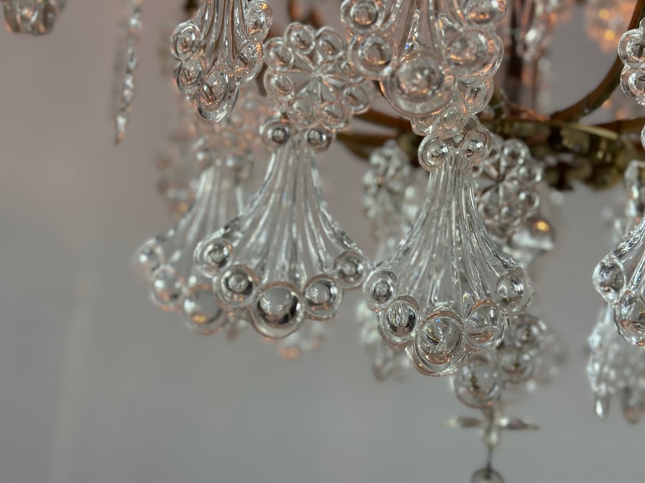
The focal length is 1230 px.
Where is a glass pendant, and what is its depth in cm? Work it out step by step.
Position in the image: (290, 200)
Edge pixels: (270, 337), (323, 28)
Apparent size = sqrt((323 - 270)**2 + (337 - 28)**2) = 314 px
Real size ~ 12.1 cm
Distance from the camera = focal length * real size / apparent size = 1230 * 12.1 / 314 = 47.4 cm
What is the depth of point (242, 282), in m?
0.46
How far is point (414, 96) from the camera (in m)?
0.36
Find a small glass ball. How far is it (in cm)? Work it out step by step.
Position in the image: (439, 342)
Edge pixels: (435, 371), (445, 312)
Apparent size = sqrt((445 - 435)**2 + (371 - 312)**2) = 60 px
Real size ~ 2.0 cm
Distance from the camera = focal length * real size / apparent size = 1230 * 2.0 / 60 = 41.0 cm
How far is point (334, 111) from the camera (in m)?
0.47
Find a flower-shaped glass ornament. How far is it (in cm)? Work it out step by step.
Position in the image: (448, 267)
Edge pixels: (436, 373), (473, 118)
Apparent size = sqrt((473 - 436)**2 + (373 - 118)**2) = 258 px
Real size ~ 9.0 cm
Distance from the camera = focal length * real size / apparent size = 1230 * 9.0 / 258 = 42.9 cm
